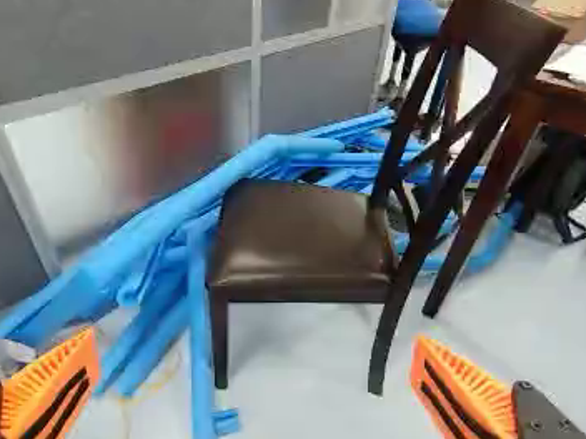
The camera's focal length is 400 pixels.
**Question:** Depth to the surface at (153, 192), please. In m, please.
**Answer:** 1.306 metres.

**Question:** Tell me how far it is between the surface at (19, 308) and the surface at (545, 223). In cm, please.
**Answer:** 208.0 centimetres.

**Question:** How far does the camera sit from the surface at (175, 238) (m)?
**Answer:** 1.224 metres.

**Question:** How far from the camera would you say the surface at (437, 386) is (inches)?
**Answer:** 6.3 inches.

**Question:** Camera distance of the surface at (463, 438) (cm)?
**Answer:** 13.8 centimetres.

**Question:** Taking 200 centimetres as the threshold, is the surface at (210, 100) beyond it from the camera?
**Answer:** No.

